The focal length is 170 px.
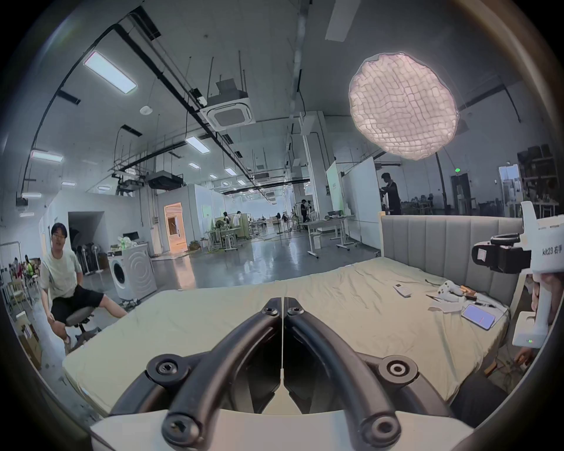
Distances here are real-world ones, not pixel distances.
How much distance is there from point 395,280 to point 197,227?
23.242ft

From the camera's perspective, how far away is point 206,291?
1.143 meters

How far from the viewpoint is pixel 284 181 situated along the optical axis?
296.27 inches

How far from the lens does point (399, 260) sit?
3.411 ft

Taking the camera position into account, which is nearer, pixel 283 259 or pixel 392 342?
pixel 392 342

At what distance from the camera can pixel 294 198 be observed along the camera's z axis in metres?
7.340

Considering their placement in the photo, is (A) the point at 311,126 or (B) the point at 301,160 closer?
(A) the point at 311,126

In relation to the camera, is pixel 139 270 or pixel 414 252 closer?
pixel 414 252

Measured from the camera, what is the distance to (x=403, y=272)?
88.0cm

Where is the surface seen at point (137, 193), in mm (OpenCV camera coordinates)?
(-6485, -1472, 5522)

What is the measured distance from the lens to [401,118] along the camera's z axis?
0.840m

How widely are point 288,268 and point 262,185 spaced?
5277 millimetres

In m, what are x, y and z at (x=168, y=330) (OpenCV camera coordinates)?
(-0.582, 0.534, 0.613)

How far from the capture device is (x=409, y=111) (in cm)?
74.7

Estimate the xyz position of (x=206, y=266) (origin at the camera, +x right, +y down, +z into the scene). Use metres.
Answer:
(-1.941, 1.032, 3.935)

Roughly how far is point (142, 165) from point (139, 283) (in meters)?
6.162

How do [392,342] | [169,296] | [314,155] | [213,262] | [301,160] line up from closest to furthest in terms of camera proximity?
[392,342] < [169,296] < [213,262] < [314,155] < [301,160]

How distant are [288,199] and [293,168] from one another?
1.539 m

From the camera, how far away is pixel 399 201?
143.57 inches

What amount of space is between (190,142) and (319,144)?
4661 mm

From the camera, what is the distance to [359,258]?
109.34 inches

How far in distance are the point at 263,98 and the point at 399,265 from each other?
6.177 m

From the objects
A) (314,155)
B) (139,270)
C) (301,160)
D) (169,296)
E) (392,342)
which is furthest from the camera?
(301,160)
